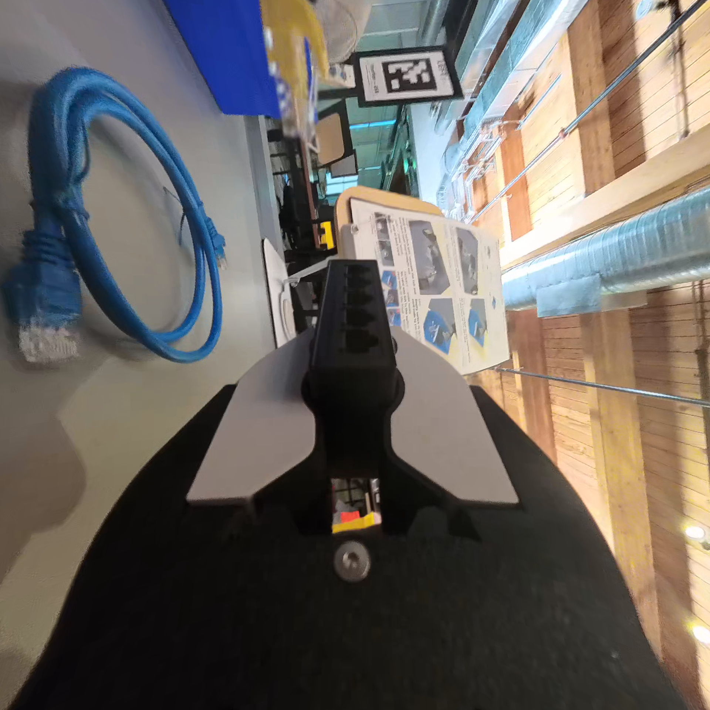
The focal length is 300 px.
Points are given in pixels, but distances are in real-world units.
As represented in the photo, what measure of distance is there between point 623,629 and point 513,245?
416.9 centimetres

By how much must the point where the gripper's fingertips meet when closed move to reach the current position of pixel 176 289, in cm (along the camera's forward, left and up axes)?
(4.3, 11.1, 3.1)

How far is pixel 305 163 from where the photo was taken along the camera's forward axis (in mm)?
2204

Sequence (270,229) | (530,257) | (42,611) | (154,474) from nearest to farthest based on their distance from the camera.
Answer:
(154,474) < (42,611) < (270,229) < (530,257)

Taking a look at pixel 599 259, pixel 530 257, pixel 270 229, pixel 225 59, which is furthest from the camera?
pixel 530 257

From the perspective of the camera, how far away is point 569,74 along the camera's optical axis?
2.748 metres

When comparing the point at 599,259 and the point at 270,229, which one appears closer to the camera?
the point at 270,229

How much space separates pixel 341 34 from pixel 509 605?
4.421 feet

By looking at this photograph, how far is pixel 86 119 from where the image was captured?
0.351 feet

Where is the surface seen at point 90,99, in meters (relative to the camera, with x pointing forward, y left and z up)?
(0.110, 0.098, 0.095)

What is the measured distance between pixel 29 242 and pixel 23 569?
0.095 metres

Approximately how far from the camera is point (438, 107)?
4879mm

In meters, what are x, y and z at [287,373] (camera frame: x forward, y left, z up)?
(0.098, 0.022, -0.006)

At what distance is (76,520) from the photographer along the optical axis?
0.102 meters

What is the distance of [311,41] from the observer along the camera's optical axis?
0.075 meters

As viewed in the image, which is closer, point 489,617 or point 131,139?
point 489,617

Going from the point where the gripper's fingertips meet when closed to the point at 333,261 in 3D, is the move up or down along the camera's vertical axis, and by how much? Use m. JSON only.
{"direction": "up", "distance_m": 0.034}

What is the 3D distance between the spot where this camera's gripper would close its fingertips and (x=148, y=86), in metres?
0.207

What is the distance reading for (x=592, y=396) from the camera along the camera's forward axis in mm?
2903

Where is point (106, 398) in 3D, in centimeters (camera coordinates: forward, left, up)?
(12.2, 10.2, -1.8)

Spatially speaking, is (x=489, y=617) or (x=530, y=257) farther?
(x=530, y=257)

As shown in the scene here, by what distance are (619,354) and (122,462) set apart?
375.0cm

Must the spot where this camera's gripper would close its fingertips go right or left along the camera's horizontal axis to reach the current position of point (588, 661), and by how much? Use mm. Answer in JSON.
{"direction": "right", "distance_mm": 32}

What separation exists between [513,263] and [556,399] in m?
1.897

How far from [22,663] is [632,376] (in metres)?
3.875

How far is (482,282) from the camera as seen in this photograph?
60.4cm

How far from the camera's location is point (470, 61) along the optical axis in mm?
3726
